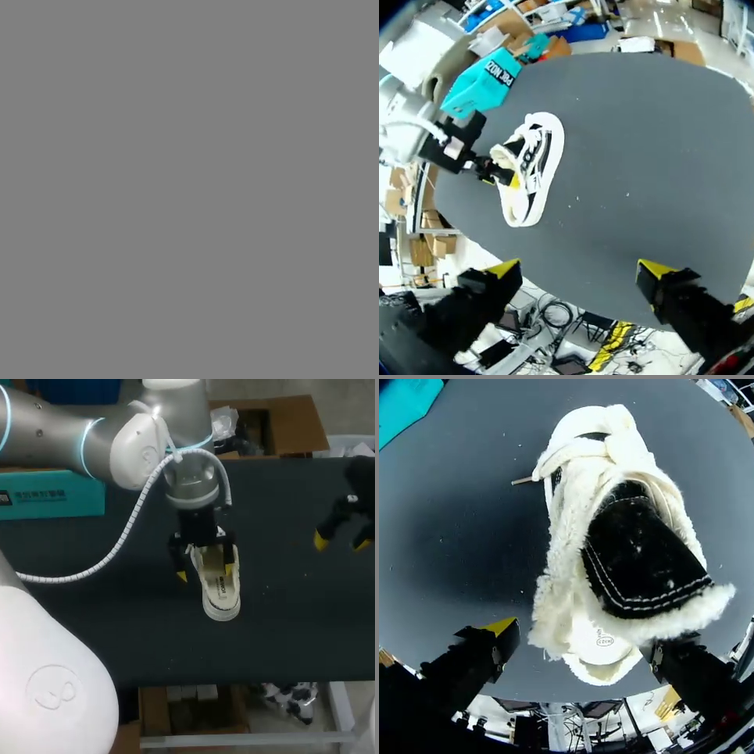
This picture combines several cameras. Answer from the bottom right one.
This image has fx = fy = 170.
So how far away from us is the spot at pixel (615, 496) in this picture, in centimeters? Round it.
Maybe 7 cm.
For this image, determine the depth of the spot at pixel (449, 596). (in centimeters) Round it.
About 16 cm from the camera.
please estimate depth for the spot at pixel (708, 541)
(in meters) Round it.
Roughly 0.16 m.
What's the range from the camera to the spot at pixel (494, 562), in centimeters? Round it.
Maybe 15 cm.
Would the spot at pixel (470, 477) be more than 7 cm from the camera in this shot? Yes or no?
Yes
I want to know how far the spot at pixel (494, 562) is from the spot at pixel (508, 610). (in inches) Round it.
About 2 in, straight-line.
